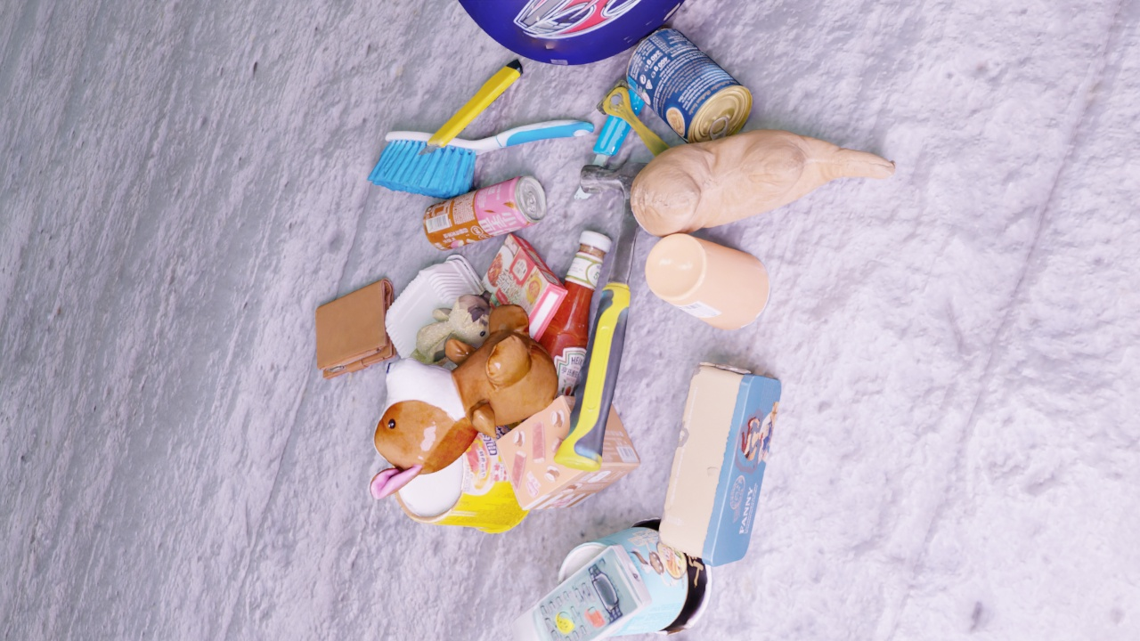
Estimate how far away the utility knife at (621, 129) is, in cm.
88.2
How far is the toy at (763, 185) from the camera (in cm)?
72.7
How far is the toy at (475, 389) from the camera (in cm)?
77.3
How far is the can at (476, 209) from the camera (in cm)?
95.1
